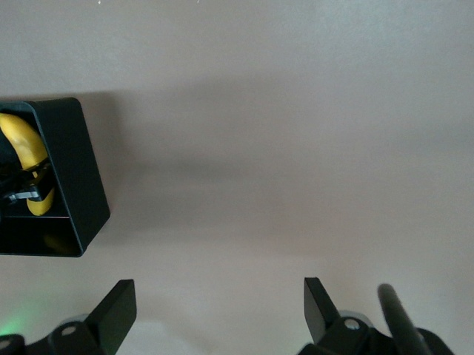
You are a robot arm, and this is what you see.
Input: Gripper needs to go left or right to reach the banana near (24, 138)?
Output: Left.
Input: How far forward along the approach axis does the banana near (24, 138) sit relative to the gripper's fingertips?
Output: 25.7 cm.
